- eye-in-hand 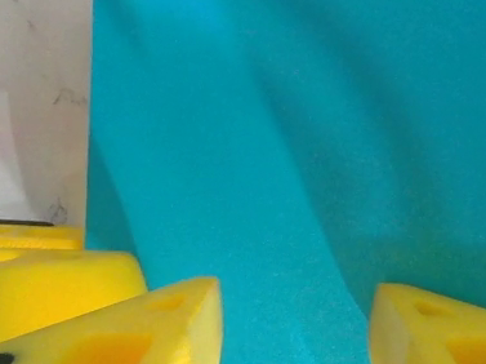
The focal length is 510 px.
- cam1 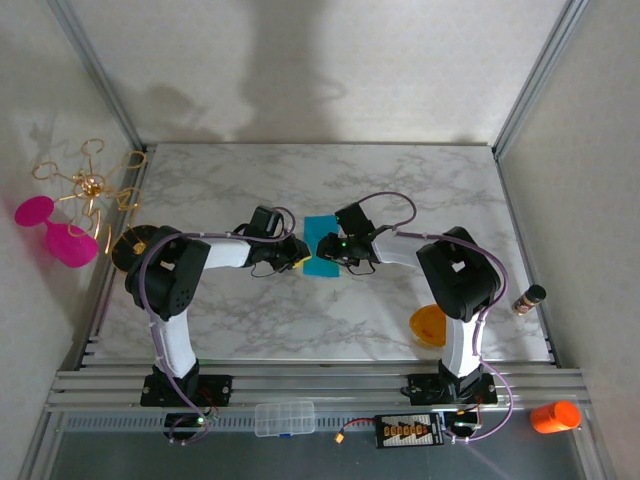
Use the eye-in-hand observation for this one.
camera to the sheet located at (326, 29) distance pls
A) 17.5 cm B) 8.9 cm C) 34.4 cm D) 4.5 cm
B
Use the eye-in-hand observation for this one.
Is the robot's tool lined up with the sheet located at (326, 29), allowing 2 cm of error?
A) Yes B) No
B
